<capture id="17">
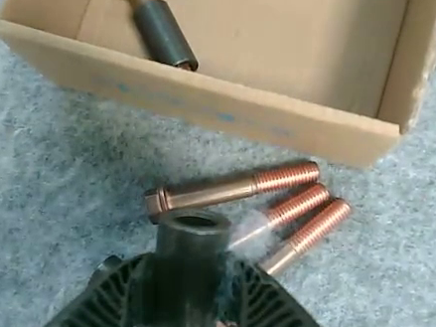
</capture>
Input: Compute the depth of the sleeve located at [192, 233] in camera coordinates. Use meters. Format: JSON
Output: {"estimate_m": 0.111}
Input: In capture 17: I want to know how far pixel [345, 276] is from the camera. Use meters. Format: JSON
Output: {"estimate_m": 0.185}
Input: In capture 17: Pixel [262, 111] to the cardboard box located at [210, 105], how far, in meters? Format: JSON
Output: {"estimate_m": 0.022}
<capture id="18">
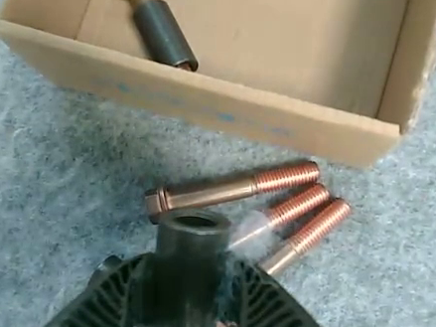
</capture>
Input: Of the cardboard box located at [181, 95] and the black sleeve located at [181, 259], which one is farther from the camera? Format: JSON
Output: {"estimate": "cardboard box"}
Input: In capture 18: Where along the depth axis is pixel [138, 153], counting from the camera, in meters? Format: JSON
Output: {"estimate_m": 0.206}
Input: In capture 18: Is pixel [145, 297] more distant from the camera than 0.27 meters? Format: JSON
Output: {"estimate": false}
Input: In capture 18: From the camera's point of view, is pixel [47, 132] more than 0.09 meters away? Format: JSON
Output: {"estimate": true}
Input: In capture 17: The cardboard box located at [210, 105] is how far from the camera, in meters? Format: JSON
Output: {"estimate_m": 0.168}
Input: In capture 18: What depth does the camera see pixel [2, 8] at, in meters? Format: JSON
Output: {"estimate_m": 0.169}
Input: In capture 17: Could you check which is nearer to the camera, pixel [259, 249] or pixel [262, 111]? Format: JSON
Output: {"estimate": "pixel [262, 111]"}
